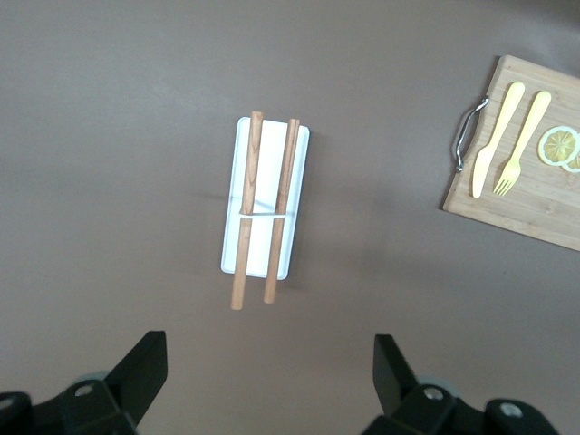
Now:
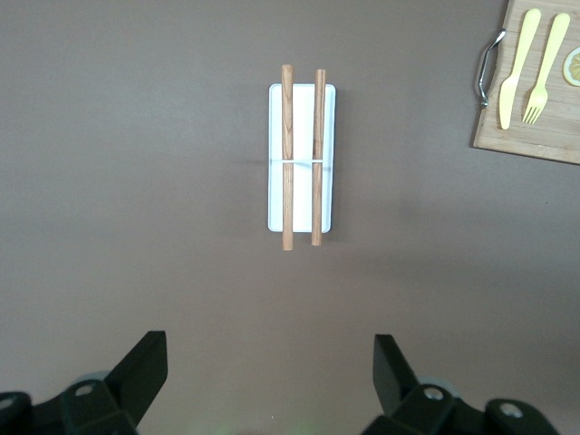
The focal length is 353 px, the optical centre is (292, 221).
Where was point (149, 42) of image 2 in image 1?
[106, 48]
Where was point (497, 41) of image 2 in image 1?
[480, 107]
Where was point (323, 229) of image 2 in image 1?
[280, 276]
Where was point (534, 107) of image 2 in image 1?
[506, 180]
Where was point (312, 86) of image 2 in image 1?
[284, 126]
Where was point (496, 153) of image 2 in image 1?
[463, 218]
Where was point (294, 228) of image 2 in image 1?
[249, 276]
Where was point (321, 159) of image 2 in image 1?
[284, 214]
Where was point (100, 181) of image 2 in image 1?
[34, 195]
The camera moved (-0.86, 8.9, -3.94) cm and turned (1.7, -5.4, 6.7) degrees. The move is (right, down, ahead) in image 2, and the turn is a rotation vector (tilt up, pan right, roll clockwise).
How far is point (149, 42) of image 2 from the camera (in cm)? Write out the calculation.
Match in image 1: (106, 48)
Lens distortion: small
Without the rotation = (106, 48) rotated by (-1.7, 5.4, -6.7) degrees = (132, 88)
Parallax in y = 88 − 42 = 46 px
Pixels from centre = 88 − 221 = -133 px
Depth = (focal length × move down − pixels from centre × move ahead) / parallax = (353 × 8.9 − (-133) × (-3.94)) / 46 = (3141.7 − 524.02) / 46 = 2617.68 / 46 = 56.9 cm
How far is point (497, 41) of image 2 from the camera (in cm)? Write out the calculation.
Match in image 1: (480, 107)
Lens distortion: small
Without the rotation = (480, 107) rotated by (-1.7, 5.4, -6.7) degrees = (508, 89)
Parallax in y = 89 − 41 = 48 px
Pixels from centre = 89 − 221 = -132 px
Depth = (focal length × move down − pixels from centre × move ahead) / parallax = (353 × 8.9 − (-132) × (-3.94)) / 48 = (3141.7 − 520.08) / 48 = 2621.62 / 48 = 54.6 cm
